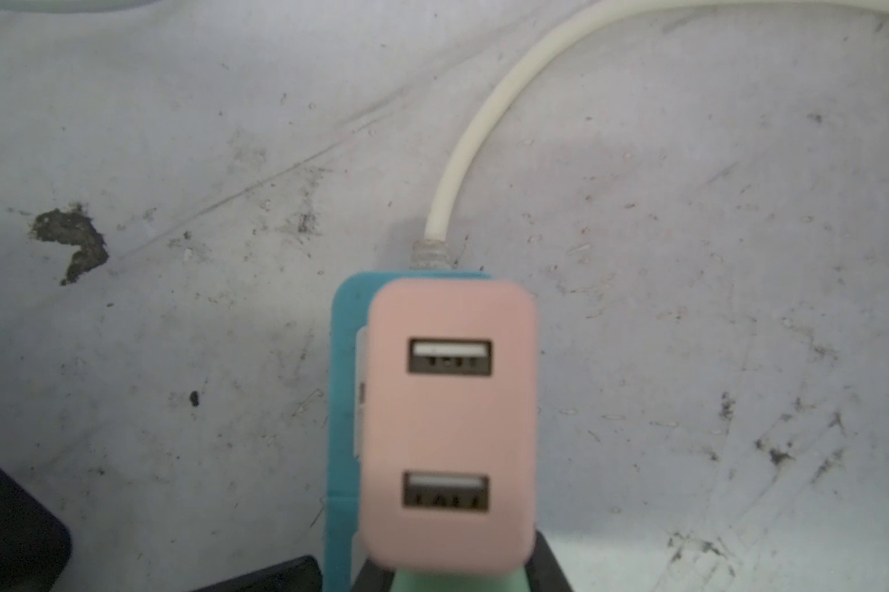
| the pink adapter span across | 25 millimetres |
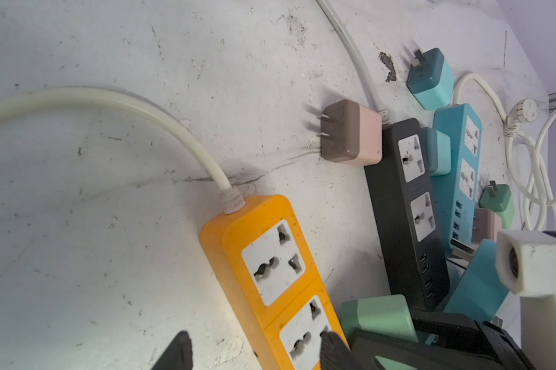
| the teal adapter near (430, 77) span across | 50 millimetres |
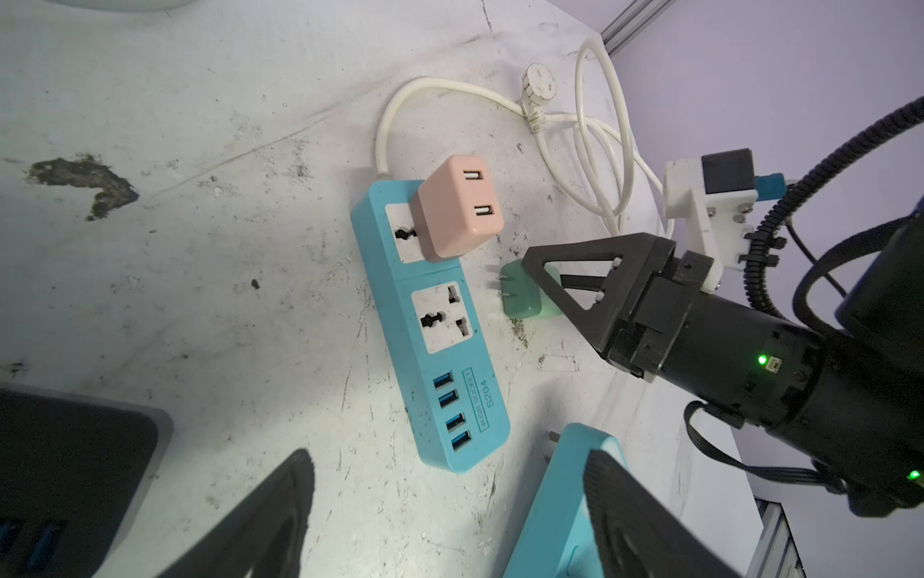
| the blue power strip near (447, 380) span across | 56 millimetres |
